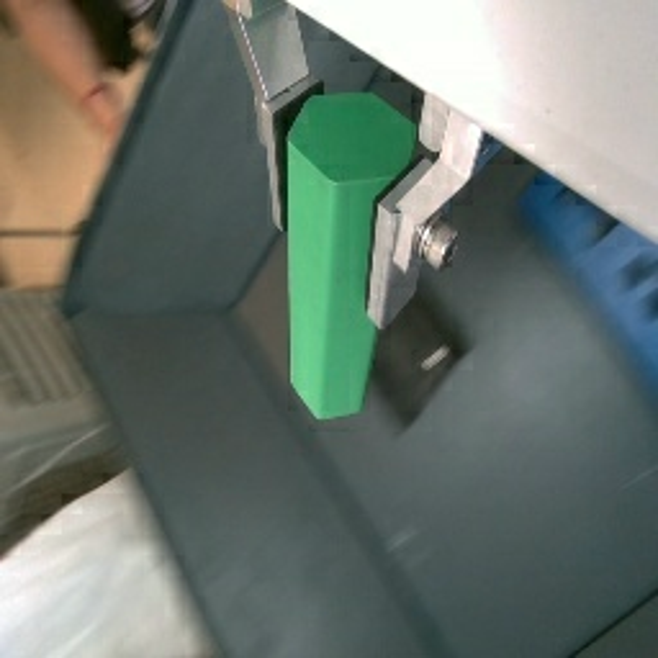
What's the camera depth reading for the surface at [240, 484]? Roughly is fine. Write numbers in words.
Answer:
fifty-three centimetres
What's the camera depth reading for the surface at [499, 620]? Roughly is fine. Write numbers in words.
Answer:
forty-six centimetres
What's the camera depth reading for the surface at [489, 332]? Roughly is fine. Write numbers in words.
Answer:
forty-six centimetres
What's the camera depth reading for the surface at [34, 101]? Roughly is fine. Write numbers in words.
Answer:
two hundred eight centimetres
